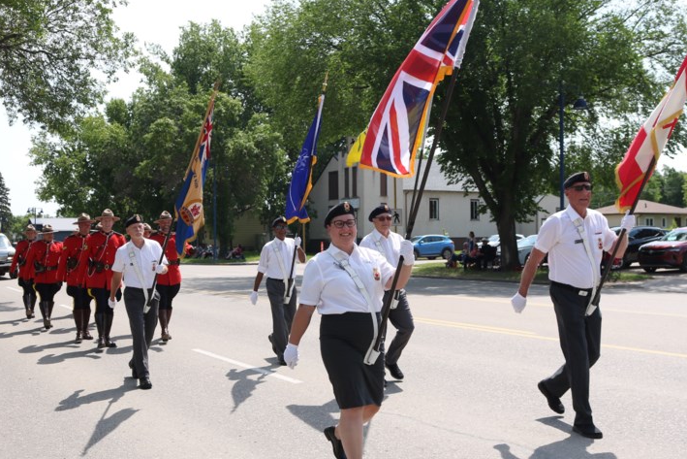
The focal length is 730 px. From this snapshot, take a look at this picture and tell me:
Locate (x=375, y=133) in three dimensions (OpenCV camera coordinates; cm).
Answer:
(27, -81, 608)

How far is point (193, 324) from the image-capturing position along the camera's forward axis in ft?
44.7

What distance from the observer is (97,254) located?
457 inches

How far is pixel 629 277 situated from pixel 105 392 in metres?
20.0

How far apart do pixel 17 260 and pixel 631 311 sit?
13.0m

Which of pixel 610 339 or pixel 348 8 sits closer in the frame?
pixel 610 339

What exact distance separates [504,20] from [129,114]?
4040 centimetres

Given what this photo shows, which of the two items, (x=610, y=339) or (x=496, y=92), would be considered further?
(x=496, y=92)

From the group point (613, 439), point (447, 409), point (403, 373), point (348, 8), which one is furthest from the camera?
point (348, 8)

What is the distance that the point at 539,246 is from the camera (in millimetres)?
6085

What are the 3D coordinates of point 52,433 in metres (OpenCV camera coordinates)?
(-2.54, 1.77, 6.42)

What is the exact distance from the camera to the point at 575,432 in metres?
5.85

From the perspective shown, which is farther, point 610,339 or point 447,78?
point 447,78

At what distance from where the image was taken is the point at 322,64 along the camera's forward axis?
28323mm

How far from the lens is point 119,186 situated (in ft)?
174

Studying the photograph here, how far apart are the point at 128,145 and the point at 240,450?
50.1 meters

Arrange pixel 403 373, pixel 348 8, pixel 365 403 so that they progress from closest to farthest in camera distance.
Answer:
1. pixel 365 403
2. pixel 403 373
3. pixel 348 8

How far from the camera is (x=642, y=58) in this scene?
85.3 ft

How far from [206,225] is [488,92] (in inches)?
1109

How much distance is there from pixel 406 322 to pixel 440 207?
48.8 m

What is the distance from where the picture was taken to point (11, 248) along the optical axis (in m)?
30.4

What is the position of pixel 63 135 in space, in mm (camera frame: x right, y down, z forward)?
(-9057, -3045, 23511)

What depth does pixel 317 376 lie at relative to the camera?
8.44 m
